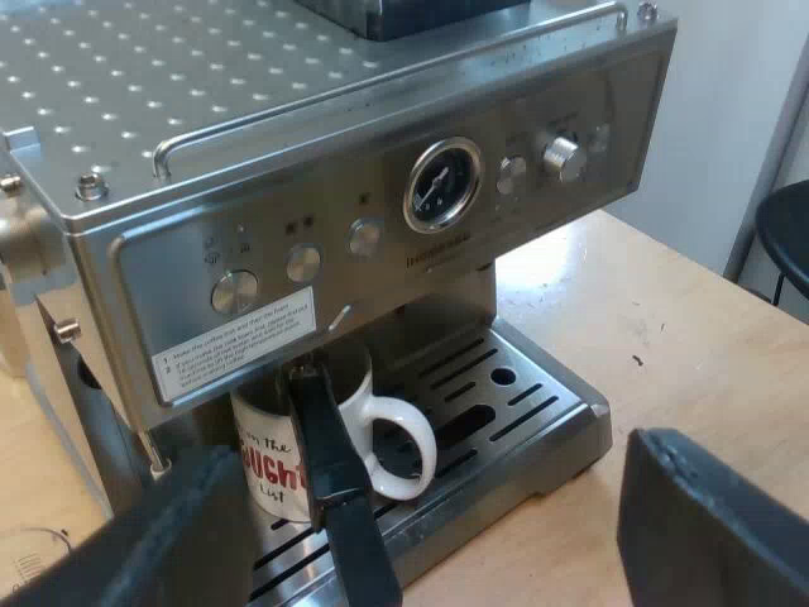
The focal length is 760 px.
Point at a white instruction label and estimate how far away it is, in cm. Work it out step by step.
Position in the image: (220, 350)
Edges: (159, 379), (313, 310)
Apparent size = √((313 - 159)² + (379 - 310)²) = 169 px
Actual size ≈ 6.8 cm
Distance = focal length · actual size / apparent size = 760 · 6.8 / 169 = 30.6 cm
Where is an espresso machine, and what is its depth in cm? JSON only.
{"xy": [245, 183], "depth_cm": 26.6}
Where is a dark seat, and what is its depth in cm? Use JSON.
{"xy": [781, 218], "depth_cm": 117.5}
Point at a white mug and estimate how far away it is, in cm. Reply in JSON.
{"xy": [271, 455], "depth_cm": 42.7}
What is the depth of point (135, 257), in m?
0.25
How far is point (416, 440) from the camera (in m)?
0.43
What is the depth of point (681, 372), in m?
0.66
